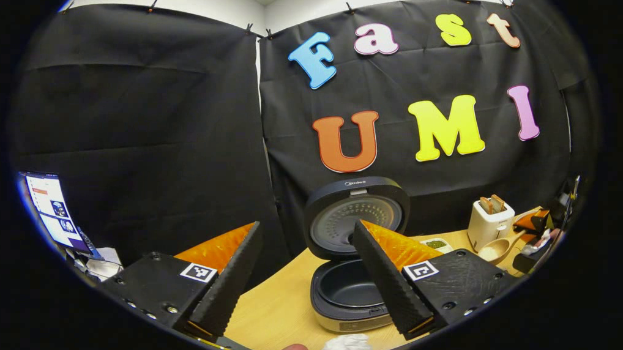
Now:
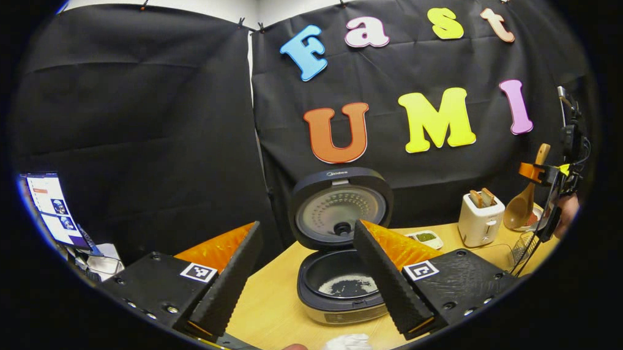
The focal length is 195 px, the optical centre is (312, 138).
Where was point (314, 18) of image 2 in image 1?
[322, 25]
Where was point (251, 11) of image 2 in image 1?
[259, 18]
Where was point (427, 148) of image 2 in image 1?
[437, 156]
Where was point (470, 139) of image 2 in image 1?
[479, 146]
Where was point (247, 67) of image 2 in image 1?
[255, 74]
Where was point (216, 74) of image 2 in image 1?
[224, 81]
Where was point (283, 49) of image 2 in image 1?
[291, 56]
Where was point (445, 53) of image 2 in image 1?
[454, 60]
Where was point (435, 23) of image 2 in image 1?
[443, 30]
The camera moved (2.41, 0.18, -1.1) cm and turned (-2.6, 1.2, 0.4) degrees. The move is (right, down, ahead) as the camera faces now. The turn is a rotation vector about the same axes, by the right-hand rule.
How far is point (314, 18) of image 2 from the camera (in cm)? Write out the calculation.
In image 1: (322, 25)
Lens distortion: too large to triangulate
Depth ≈ 93.2 cm
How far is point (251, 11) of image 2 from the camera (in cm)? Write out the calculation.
In image 1: (259, 18)
Lens distortion: too large to triangulate
Depth ≈ 152.0 cm
